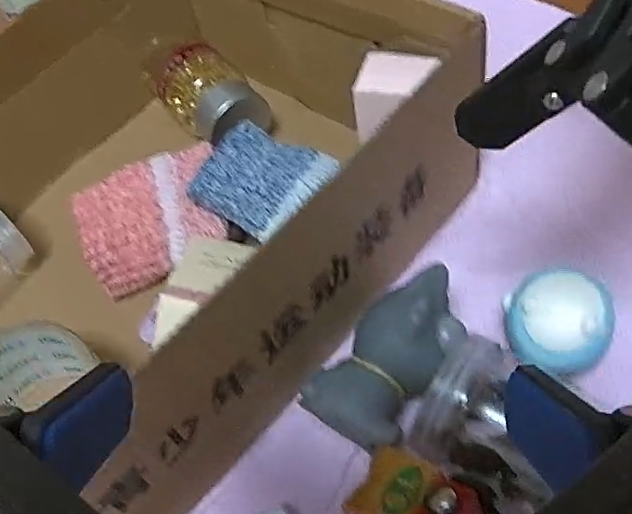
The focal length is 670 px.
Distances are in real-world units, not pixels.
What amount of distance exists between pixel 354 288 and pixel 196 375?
0.289ft

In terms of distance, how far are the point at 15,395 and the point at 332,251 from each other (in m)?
0.18

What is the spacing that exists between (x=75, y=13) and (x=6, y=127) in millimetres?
77

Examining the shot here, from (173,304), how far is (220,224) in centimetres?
8.1

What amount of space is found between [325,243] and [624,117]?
134mm

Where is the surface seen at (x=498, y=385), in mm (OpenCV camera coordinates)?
(68, 48, 240)

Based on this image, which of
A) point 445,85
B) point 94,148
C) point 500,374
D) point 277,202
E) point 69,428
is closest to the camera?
point 69,428

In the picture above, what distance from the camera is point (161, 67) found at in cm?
41.5

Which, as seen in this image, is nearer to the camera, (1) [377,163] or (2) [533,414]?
(2) [533,414]

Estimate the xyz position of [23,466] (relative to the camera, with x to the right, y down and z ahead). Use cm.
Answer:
(-3.9, 2.9, 8.2)

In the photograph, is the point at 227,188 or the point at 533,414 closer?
the point at 533,414

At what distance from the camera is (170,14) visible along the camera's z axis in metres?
0.40

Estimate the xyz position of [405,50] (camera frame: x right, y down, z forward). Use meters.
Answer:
(0.042, -0.097, 0.305)

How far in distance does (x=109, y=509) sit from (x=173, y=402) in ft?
0.16

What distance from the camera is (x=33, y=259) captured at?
1.185ft

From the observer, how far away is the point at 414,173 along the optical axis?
0.28 m

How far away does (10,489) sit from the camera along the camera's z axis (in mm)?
75

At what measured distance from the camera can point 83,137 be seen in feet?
1.30

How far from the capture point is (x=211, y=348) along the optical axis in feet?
0.72

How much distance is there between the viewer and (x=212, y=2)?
1.264 feet

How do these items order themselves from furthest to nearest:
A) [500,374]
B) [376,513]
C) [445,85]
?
1. [445,85]
2. [500,374]
3. [376,513]

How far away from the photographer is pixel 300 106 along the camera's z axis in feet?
1.32
